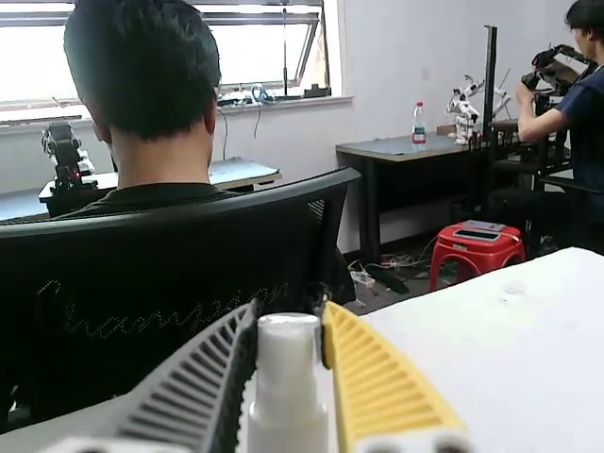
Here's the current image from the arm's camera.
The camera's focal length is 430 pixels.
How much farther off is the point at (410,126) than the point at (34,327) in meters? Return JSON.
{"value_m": 1.83}
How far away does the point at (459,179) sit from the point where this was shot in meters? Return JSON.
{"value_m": 2.32}
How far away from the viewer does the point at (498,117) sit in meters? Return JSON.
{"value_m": 1.96}
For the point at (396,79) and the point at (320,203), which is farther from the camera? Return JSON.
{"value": "point at (396,79)"}
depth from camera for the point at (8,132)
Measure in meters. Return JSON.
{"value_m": 1.60}
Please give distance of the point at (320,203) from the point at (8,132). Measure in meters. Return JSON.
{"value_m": 1.59}
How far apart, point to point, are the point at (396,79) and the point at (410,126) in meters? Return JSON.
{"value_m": 0.26}
